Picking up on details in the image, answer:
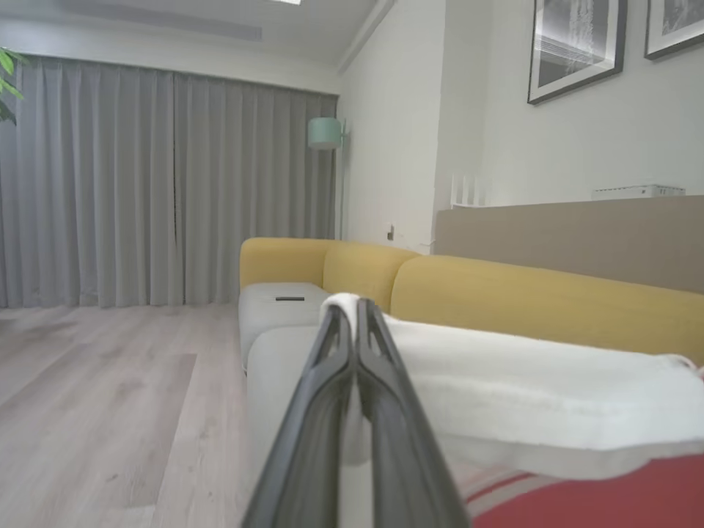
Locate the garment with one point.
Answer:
[543, 397]

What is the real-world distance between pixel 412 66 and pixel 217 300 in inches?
101.63

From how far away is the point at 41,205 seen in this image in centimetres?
290.0

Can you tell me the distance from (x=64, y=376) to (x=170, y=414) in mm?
728

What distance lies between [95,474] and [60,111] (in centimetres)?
311.1

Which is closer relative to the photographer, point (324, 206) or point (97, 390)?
point (97, 390)

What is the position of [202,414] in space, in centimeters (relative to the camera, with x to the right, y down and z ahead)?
(-60.2, 60.6, 140.2)

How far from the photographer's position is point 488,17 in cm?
185.1

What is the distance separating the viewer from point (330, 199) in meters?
3.694

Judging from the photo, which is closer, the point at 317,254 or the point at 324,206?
the point at 317,254

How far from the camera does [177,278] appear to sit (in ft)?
10.771

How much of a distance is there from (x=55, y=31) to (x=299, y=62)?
1.941 meters

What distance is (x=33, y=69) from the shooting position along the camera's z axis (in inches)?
110.78

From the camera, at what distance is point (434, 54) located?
1.857m

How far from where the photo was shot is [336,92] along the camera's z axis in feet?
11.577

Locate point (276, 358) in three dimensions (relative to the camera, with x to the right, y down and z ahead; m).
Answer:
(-0.240, 0.302, 1.133)

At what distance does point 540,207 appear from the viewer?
47.72 inches

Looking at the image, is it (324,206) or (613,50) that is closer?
(613,50)
